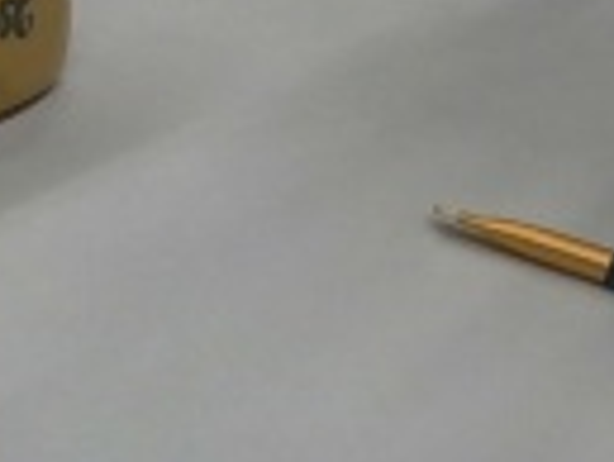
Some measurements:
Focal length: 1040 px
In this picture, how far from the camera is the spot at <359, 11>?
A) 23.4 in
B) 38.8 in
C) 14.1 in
C
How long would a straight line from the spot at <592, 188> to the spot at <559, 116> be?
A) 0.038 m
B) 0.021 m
A
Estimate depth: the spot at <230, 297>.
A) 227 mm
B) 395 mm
A
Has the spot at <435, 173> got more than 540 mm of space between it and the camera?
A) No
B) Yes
A
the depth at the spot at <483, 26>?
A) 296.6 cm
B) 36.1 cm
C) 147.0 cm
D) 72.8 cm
B
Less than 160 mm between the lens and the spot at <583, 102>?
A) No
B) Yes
A
